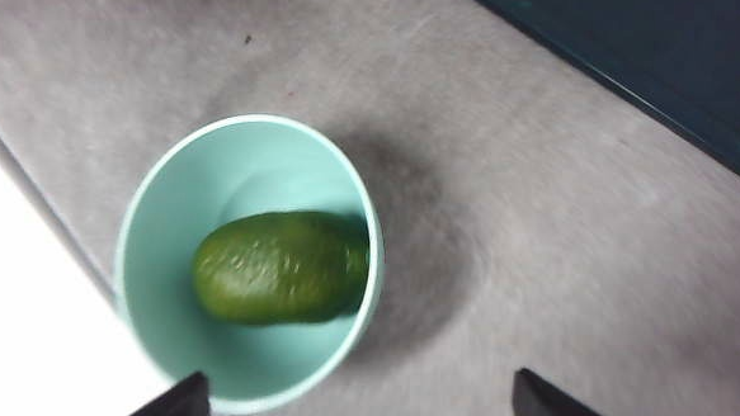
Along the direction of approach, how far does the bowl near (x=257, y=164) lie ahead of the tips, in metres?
0.161
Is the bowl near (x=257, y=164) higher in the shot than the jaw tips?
yes
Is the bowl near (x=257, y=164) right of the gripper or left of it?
left
